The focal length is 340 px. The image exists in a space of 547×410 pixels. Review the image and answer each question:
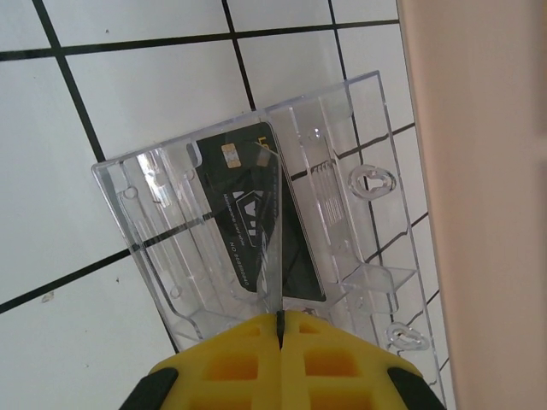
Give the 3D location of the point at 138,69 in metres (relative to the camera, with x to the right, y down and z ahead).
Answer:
(-0.070, -0.072, 0.174)

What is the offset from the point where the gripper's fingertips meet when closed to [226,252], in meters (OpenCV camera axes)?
(-0.030, -0.008, 0.109)

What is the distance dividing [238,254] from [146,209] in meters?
0.054

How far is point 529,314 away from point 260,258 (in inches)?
14.27

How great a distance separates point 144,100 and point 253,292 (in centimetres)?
11.8

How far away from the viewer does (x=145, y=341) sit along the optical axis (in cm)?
18.3

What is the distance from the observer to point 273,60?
0.229 m

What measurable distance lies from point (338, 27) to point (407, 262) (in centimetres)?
23.3

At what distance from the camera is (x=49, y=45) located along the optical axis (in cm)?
15.0

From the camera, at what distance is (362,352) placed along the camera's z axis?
69 mm

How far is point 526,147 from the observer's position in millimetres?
315

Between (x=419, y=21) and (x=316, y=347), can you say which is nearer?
(x=316, y=347)

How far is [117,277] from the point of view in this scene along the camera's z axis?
0.172m

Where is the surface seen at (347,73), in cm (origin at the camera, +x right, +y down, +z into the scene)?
(6.1, -11.1, 27.7)

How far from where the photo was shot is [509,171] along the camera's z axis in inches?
13.04

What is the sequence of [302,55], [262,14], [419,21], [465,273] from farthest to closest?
[465,273], [419,21], [302,55], [262,14]

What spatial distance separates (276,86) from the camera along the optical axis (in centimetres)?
23.2

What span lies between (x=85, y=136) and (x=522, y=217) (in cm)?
38.8

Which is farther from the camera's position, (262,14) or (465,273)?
(465,273)

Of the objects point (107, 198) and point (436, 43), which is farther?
point (436, 43)

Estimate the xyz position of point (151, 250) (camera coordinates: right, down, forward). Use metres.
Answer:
(-0.066, 0.023, 0.182)

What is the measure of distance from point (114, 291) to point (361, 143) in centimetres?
22.4

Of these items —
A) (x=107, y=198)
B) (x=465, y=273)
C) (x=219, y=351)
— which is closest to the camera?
(x=219, y=351)

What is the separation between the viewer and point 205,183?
6.67 inches

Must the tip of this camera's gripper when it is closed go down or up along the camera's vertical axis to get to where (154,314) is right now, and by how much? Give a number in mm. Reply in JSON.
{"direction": "down", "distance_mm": 24}

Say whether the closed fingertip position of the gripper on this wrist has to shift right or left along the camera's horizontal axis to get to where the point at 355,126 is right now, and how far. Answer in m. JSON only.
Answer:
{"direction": "right", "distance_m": 0.068}

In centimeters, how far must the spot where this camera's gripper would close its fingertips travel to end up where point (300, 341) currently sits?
2.0
